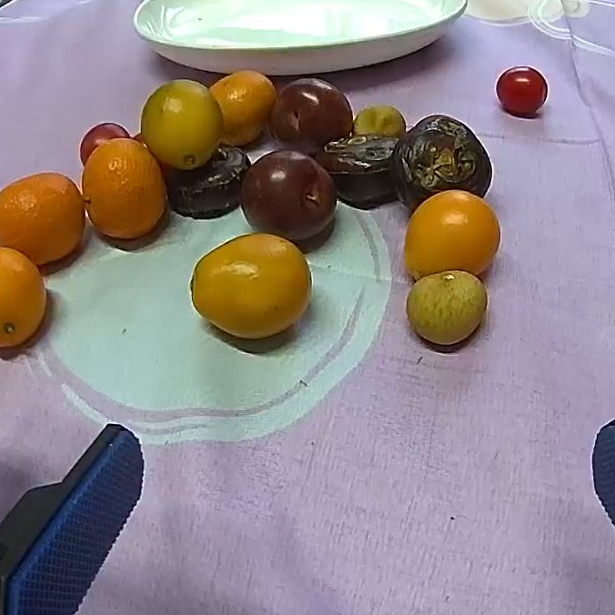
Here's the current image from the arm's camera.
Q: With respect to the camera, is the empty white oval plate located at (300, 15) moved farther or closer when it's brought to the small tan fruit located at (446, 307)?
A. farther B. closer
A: B
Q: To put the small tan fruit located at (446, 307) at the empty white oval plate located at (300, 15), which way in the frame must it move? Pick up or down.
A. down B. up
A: B
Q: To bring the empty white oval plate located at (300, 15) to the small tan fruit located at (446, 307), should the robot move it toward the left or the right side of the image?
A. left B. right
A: B
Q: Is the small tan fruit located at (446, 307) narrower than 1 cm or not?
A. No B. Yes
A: A
